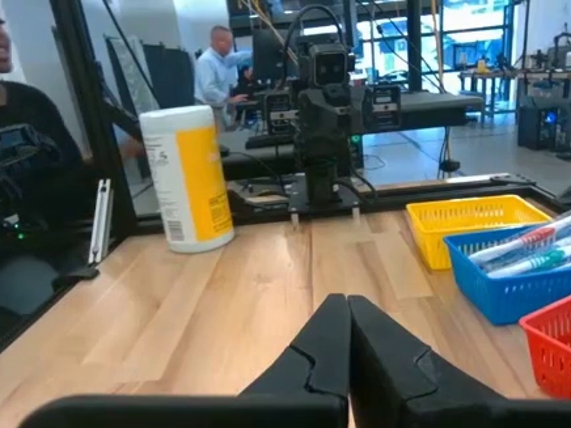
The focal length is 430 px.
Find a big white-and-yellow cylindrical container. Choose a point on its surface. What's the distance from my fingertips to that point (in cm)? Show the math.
Where the fingertips would meet: at (353, 311), depth ~ 10.9 cm
Big white-and-yellow cylindrical container: at (180, 130), depth ~ 59.3 cm
Ahead = object depth - fingertip depth = 59.3 - 10.9 = 48.4 cm
Right of the fingertips ~ -19.5 cm
Down from the fingertips ~ -17.1 cm
Total distance = sqrt(ahead**2 + right**2 + down**2) = sqrt(48.4**2 + (-19.5)**2 + (-17.1)**2) = 54.9 cm
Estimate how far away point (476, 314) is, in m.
0.423
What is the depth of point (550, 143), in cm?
456.4
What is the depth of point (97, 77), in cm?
67.1
